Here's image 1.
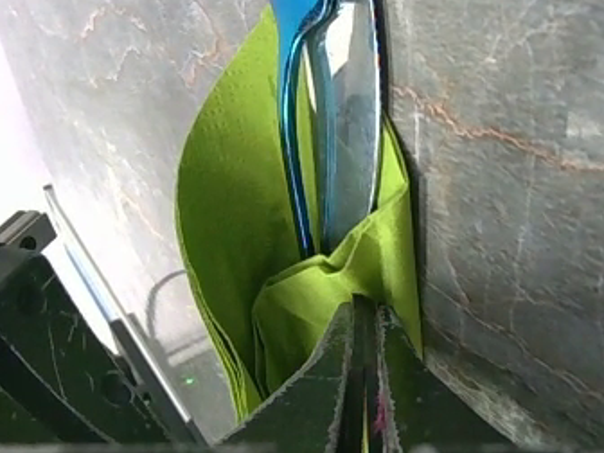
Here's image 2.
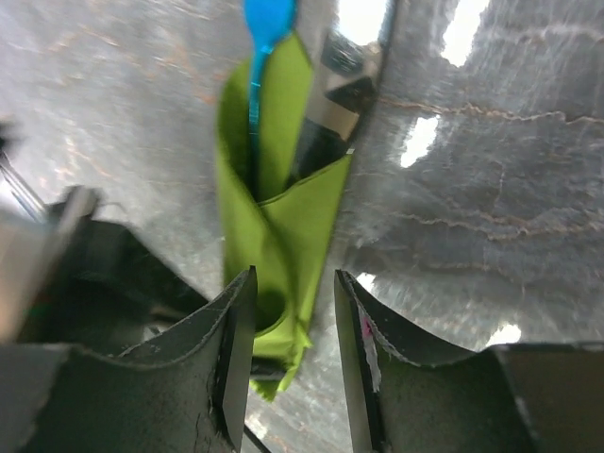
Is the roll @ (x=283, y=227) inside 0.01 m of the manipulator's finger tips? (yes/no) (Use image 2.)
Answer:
No.
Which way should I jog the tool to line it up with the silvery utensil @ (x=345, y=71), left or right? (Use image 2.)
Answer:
Right.
